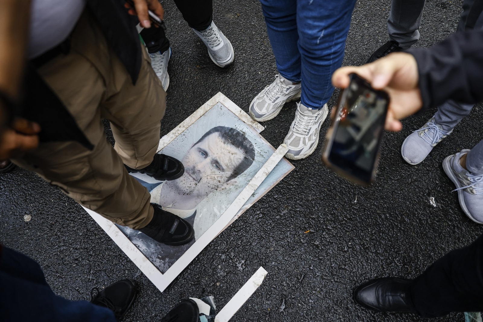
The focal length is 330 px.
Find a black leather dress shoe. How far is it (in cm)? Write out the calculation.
Position in the image: (161, 168)
Endpoints: (126, 169), (184, 167)
Apparent size = √((184 - 126)² + (169 - 167)²) = 58 px
Actual size ≈ 20.4 cm
Depth = focal length · actual size / apparent size = 330 · 20.4 / 58 = 116.1 cm
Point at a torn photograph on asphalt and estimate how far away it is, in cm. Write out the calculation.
Position in the image: (203, 183)
Endpoints: (138, 266), (251, 122)
Apparent size = √((251 - 138)² + (266 - 122)²) = 183 px
Actual size ≈ 66.5 cm
Depth = focal length · actual size / apparent size = 330 · 66.5 / 183 = 119.9 cm
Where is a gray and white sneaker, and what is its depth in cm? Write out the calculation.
Position in the image: (305, 131)
Endpoints: (292, 159), (325, 104)
Apparent size = √((325 - 292)² + (159 - 104)²) = 64 px
Actual size ≈ 22.9 cm
Depth = focal length · actual size / apparent size = 330 · 22.9 / 64 = 118.1 cm
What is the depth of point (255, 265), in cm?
108.3
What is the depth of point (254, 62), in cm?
139.5
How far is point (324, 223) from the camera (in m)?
1.122
